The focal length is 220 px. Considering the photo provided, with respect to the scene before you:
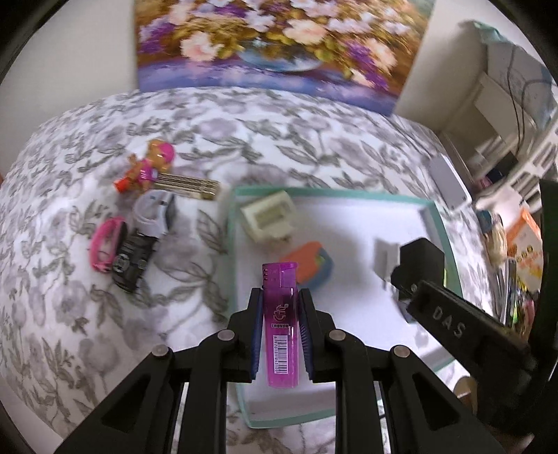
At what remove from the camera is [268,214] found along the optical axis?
208 mm

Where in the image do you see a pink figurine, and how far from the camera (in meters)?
(153,168), 0.221 meters

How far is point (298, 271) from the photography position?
0.638 ft

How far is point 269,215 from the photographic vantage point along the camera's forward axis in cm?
20.8

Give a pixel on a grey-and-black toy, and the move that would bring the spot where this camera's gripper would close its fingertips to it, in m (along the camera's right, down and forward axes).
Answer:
(146,224), offset (-0.128, -0.050, 0.052)

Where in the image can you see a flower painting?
(272,45)

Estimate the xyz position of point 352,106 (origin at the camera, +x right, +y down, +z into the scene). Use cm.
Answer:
(16.5, -29.3, 38.6)

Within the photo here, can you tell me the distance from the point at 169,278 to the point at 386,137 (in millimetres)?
440

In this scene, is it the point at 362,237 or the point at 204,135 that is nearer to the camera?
the point at 362,237

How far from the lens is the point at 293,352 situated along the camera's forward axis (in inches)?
4.36

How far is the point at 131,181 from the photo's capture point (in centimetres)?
20.5

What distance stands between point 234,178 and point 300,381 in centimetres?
23.8

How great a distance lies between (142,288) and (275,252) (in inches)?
5.82

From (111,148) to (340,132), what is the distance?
397 mm

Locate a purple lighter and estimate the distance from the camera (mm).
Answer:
(281, 321), 113 mm

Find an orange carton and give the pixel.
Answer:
[523, 244]

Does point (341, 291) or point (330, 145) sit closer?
point (341, 291)

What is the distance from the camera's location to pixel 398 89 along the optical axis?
332 mm

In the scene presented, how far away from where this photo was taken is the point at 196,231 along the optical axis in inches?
8.69

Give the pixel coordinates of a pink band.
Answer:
[105, 244]

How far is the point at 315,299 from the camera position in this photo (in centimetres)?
20.7

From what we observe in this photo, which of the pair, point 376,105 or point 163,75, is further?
point 376,105

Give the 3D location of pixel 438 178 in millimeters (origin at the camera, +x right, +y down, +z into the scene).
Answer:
(316, -121, 321)
